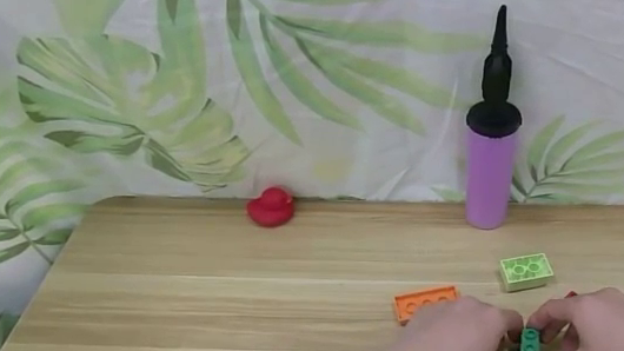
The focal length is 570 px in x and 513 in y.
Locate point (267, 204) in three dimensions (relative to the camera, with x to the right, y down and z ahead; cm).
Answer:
(-4.7, 3.6, 65.6)

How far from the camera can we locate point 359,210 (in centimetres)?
67.6

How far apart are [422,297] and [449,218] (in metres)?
0.137

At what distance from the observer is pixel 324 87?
1.769 feet

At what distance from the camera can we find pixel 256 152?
0.626 metres

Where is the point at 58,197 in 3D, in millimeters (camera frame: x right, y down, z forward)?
(-276, 31, 730)

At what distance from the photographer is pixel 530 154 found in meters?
0.580

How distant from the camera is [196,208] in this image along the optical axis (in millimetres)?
720

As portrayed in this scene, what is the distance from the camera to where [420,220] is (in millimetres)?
655

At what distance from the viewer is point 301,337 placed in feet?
1.820

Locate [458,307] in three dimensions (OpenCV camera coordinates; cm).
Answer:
(11.4, 11.7, 43.8)

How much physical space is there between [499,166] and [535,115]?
0.066m

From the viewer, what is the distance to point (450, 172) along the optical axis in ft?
2.086

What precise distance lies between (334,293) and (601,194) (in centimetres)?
32.9

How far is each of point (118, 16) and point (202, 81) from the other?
82 mm

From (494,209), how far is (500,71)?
7.39 inches

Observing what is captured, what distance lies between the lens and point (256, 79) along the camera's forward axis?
52.4 centimetres

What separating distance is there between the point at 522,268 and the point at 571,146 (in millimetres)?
147
